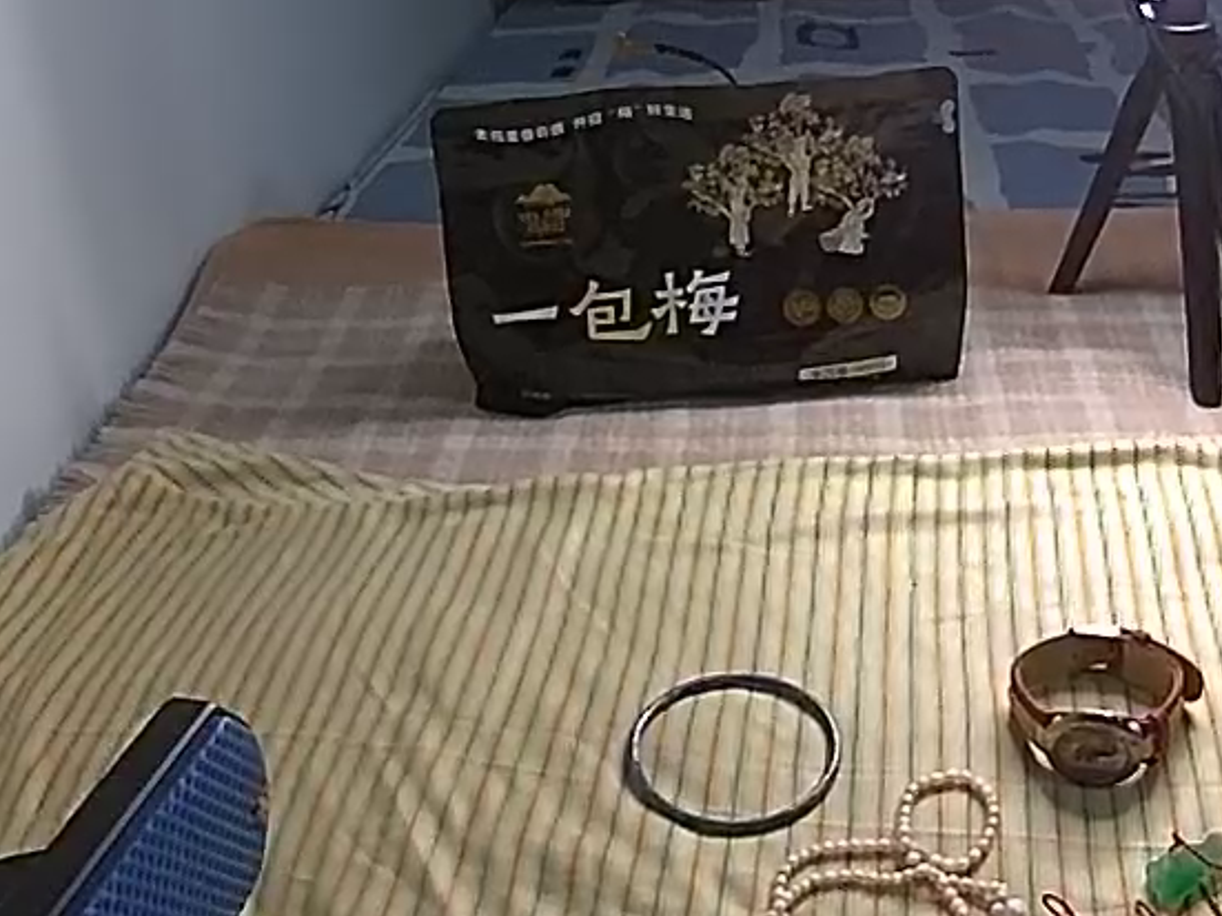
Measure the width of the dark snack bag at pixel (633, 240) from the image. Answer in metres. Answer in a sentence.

In reality, the dark snack bag at pixel (633, 240) is 0.144 metres wide.

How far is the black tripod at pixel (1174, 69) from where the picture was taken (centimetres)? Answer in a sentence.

The distance from the camera to the black tripod at pixel (1174, 69) is 61.9 centimetres.

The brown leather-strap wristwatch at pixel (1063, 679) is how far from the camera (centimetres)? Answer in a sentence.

The brown leather-strap wristwatch at pixel (1063, 679) is at a depth of 46.2 centimetres.

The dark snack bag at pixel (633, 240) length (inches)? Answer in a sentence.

Measured end to end, the dark snack bag at pixel (633, 240) is approximately 9.1 inches.

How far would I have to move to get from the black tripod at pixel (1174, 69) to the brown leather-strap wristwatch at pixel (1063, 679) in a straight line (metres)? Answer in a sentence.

The black tripod at pixel (1174, 69) and the brown leather-strap wristwatch at pixel (1063, 679) are 0.302 metres apart.

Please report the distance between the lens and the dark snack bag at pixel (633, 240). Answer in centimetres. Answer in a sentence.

The distance from the camera to the dark snack bag at pixel (633, 240) is 60.8 centimetres.

